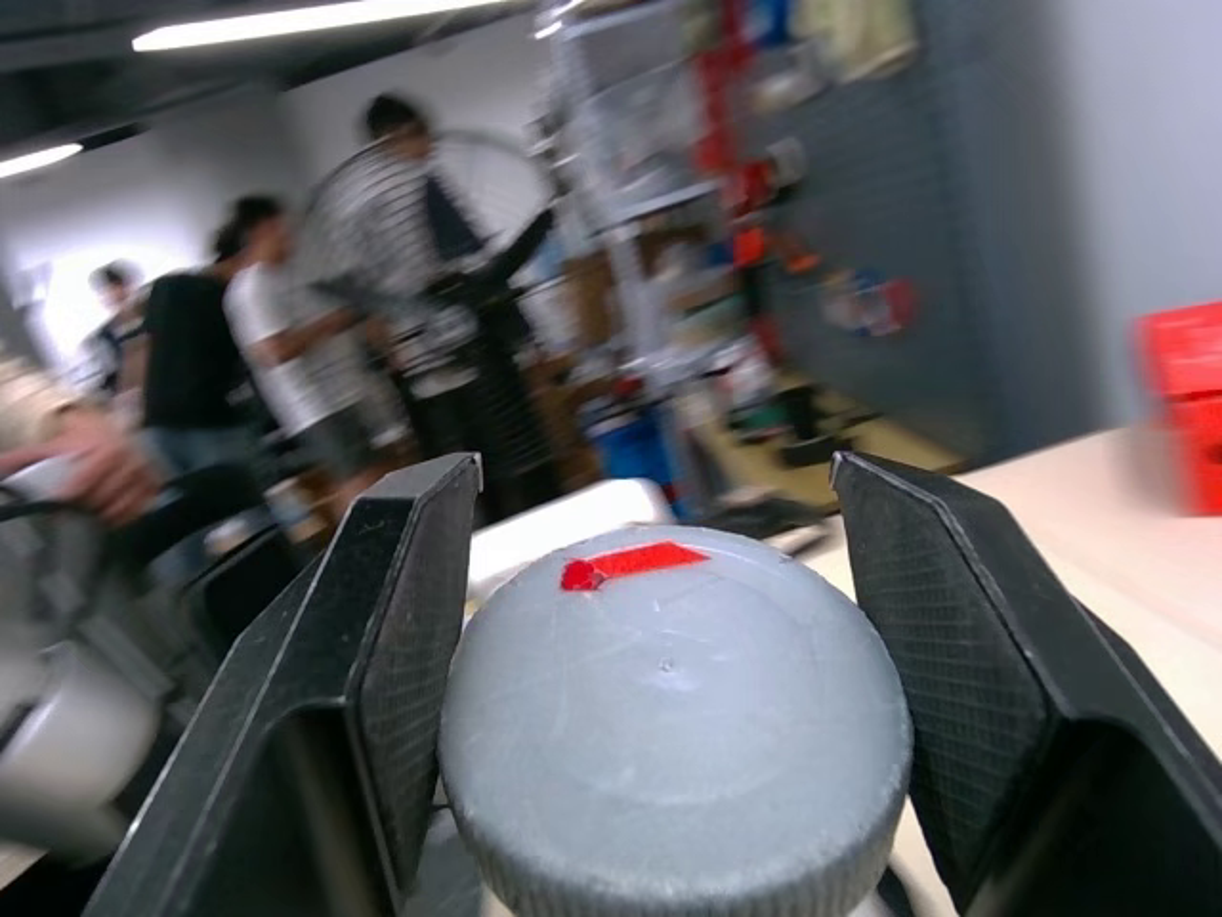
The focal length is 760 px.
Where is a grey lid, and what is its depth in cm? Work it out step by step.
Pixel: (680, 740)
Edge pixels: (443, 722), (907, 722)
Apparent size = 907 − 443 = 464 px
True size ≈ 4.4 cm
Distance = focal length × true size ÷ apparent size = 760 × 4.4 ÷ 464 = 7.2 cm
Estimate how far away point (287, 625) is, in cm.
6.3
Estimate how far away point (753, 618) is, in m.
0.077
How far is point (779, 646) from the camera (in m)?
0.074
